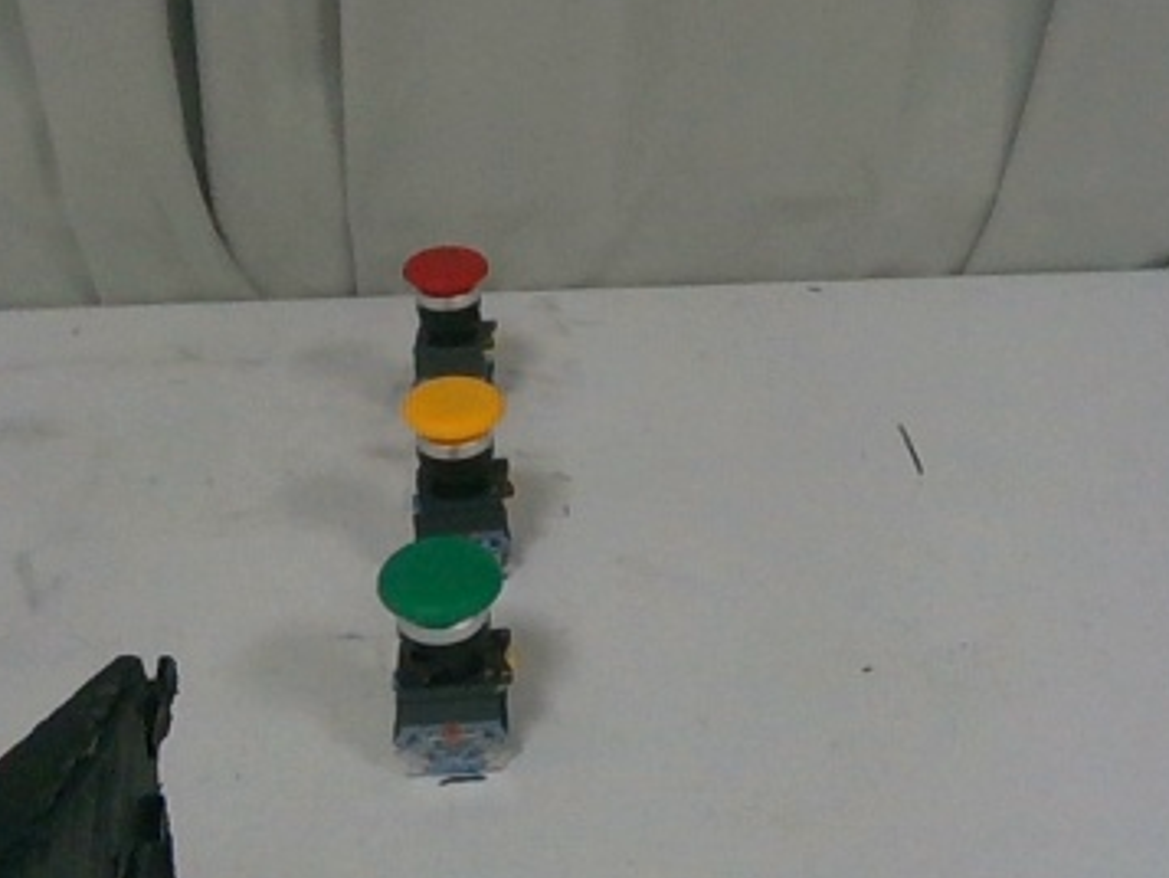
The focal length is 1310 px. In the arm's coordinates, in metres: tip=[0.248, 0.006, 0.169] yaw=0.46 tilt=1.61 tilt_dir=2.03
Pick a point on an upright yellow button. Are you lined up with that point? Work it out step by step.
Upright yellow button: pixel (456, 417)
Going straight down, the gripper lands: below the image
Gap right in the image: about -0.043 m
Gap up in the image: about 0.334 m
Image right, in the arm's axes = (cos(yaw), sin(yaw)) = (cos(0.46), sin(0.46)) = (0.896, 0.444)
Image up, in the arm's axes = (-sin(yaw), cos(yaw)) = (-0.444, 0.896)
Move = gap right * image right + gap up * image up = -0.043 * (0.896, 0.444) + 0.334 * (-0.444, 0.896) = (-0.187, 0.280) m
New position = tip + move = (0.248, 0.006) + (-0.187, 0.280) = (0.061, 0.286) m
Distance to move = sqrt((-0.187)^2 + 0.280^2) = 0.337 m
Lined up (within 0.02 m)? 0.337 >= 0.02, so no
